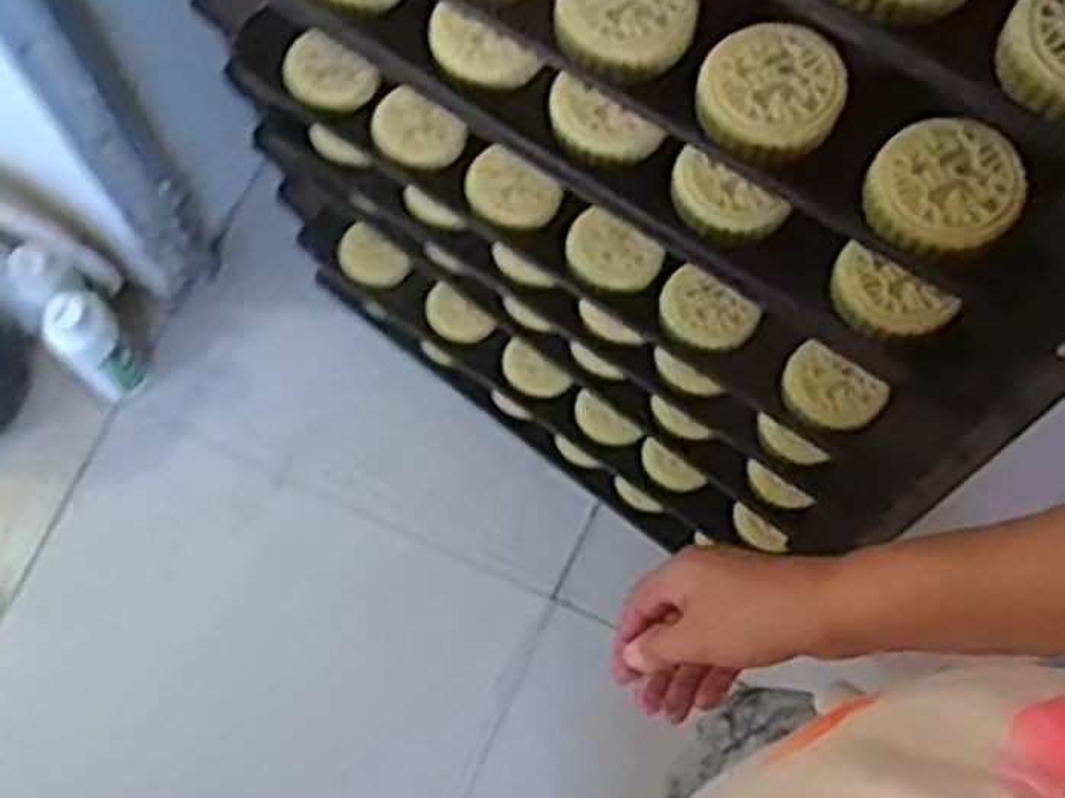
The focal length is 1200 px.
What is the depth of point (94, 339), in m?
1.372
